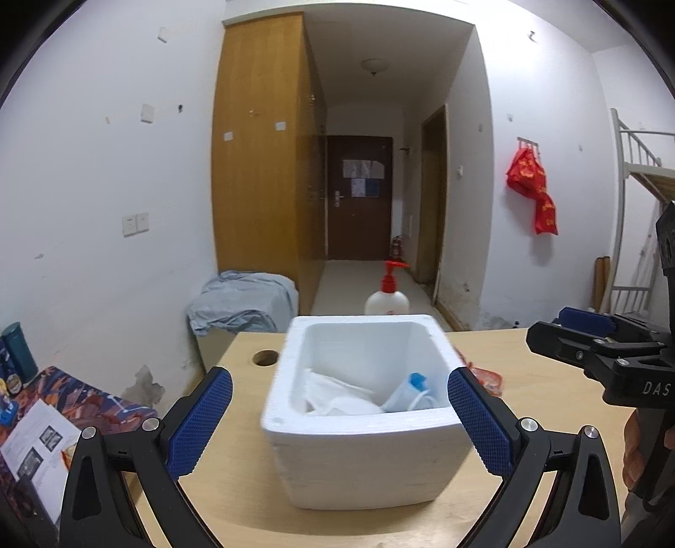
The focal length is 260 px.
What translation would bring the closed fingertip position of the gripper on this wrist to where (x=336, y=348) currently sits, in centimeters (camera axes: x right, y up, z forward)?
(-0.2, -3.4, 18.6)

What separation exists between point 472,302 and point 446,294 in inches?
19.90

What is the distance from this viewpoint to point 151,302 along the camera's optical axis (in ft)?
3.233

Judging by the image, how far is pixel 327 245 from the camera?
419.2 centimetres

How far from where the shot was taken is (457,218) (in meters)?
1.977

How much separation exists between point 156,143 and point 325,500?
4.694ft

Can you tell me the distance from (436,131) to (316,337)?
2918 millimetres

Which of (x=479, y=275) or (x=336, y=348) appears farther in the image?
(x=479, y=275)

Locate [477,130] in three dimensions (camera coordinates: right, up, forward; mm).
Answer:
(1007, 1190, 1415)

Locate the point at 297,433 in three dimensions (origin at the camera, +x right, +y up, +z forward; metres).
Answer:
(-0.028, -0.096, 0.157)

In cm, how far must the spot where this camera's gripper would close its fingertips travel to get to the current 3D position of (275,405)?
8.7

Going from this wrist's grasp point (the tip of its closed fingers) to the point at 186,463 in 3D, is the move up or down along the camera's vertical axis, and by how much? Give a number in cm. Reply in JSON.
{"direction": "down", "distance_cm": 2.1}

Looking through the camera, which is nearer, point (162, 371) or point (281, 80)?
point (162, 371)

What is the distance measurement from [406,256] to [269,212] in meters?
2.611

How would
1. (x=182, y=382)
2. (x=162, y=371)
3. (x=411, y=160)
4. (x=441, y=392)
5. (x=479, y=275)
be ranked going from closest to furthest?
1. (x=441, y=392)
2. (x=162, y=371)
3. (x=182, y=382)
4. (x=479, y=275)
5. (x=411, y=160)

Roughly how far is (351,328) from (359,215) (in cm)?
392.1

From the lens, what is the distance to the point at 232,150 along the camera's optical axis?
4.623 ft

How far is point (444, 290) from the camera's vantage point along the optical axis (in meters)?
2.320

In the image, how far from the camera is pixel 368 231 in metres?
4.087

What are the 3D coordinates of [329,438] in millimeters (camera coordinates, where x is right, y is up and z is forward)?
(-7, -99, 158)

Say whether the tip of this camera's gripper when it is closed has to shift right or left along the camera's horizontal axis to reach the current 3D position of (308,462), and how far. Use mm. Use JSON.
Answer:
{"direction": "left", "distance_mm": 23}

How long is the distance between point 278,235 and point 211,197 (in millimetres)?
551

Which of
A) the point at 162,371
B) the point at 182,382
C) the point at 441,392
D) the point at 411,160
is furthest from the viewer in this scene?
the point at 411,160

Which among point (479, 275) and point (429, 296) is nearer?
point (479, 275)

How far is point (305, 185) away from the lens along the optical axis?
6.190ft

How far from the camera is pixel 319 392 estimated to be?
298 millimetres

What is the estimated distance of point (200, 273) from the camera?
1458 millimetres
